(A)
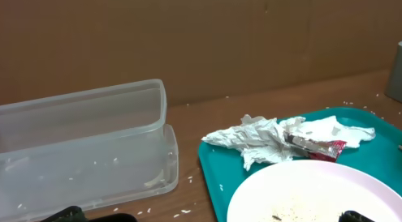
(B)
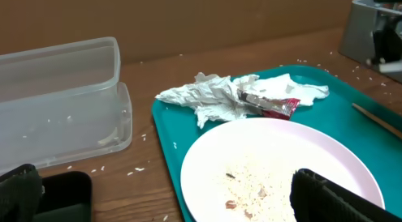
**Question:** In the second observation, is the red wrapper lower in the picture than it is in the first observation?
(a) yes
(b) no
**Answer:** (b)

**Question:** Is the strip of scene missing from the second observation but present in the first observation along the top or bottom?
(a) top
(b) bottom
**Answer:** (a)

